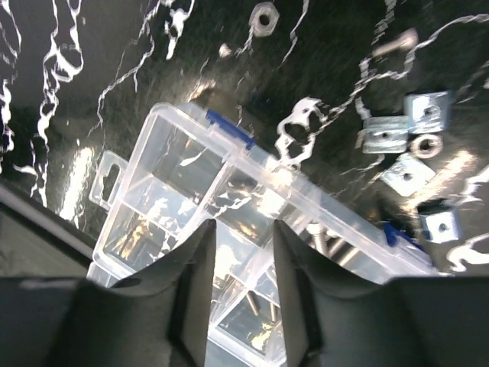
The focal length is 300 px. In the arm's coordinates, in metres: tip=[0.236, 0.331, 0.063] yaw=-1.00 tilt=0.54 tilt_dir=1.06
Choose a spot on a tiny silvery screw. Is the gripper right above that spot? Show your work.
Tiny silvery screw: pixel (406, 41)
Going straight down, the gripper lands at: (266, 186)
Error right in the image ≈ 0.069 m
Error up in the image ≈ 0.084 m
Image right, in the arm's axes = (cos(yaw), sin(yaw)) = (cos(-1.00), sin(-1.00)) = (0.540, -0.841)
Image up, in the arm's axes = (-sin(yaw), cos(yaw)) = (0.841, 0.540)
Move = error right · image right + error up · image up = 0.069 · (0.540, -0.841) + 0.084 · (0.841, 0.540) = (0.108, -0.013) m
Target = tip + move = (0.236, 0.331) + (0.108, -0.013) = (0.344, 0.318) m
Distance to move = √(0.108² + (-0.013)²) = 0.109 m
Lined up (within 0.02 m)? 0.109 ≥ 0.02, so no
